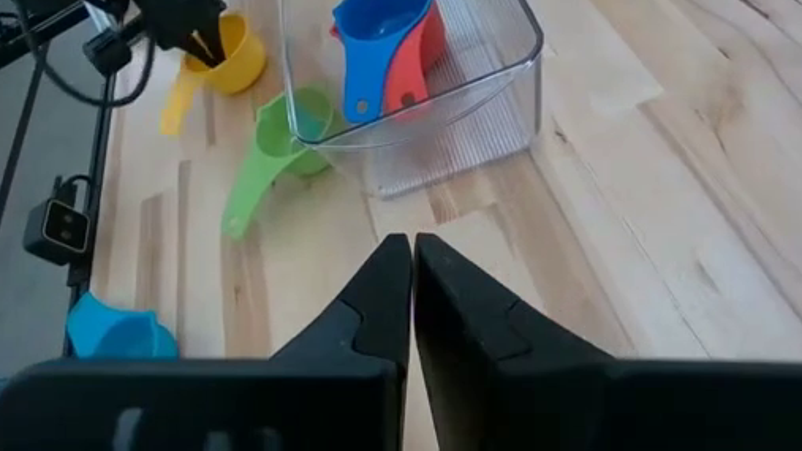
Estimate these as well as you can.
1. Must the end effector translate rightward to align with the yellow cup?
No.
